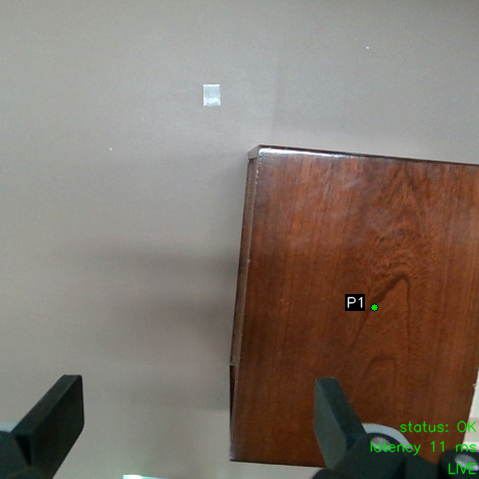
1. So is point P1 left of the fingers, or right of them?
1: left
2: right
2
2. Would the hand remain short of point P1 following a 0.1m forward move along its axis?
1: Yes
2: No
1
